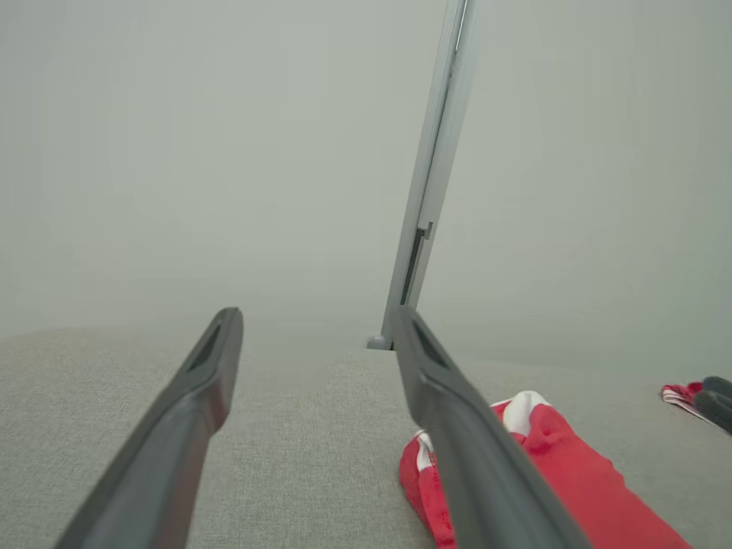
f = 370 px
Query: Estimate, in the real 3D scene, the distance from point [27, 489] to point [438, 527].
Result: Roughly 10.7 inches
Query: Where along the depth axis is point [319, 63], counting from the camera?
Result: Roughly 25.9 inches
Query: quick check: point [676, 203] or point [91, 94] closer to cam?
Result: Point [91, 94]
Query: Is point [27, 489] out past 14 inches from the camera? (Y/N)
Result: N
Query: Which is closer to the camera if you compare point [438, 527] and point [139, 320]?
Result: Point [438, 527]
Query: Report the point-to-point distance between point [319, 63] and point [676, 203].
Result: Roughly 29.9 inches
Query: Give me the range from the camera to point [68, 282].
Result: Roughly 27.7 inches
